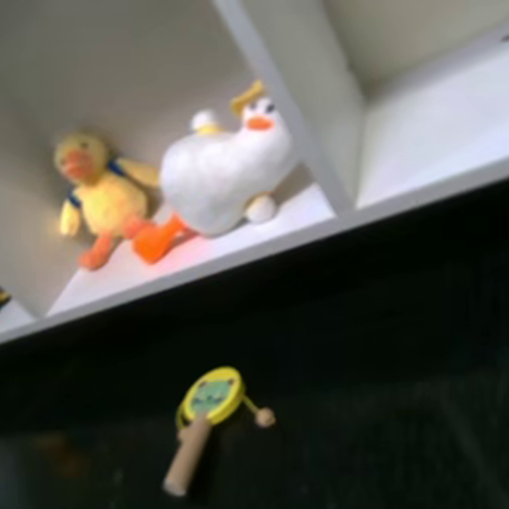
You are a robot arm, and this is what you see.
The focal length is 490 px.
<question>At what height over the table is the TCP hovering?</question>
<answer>176mm</answer>
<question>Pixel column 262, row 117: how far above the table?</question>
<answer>153mm</answer>
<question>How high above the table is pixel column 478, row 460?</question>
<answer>0mm</answer>
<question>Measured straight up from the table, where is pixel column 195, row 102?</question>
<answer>163mm</answer>
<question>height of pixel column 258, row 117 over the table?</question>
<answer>153mm</answer>
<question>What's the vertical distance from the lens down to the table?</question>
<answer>246mm</answer>
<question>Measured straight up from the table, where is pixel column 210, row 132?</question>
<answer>159mm</answer>
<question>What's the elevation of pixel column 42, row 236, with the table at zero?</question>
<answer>143mm</answer>
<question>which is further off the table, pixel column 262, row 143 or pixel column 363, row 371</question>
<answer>pixel column 262, row 143</answer>
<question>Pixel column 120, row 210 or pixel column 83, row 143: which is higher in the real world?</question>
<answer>pixel column 83, row 143</answer>
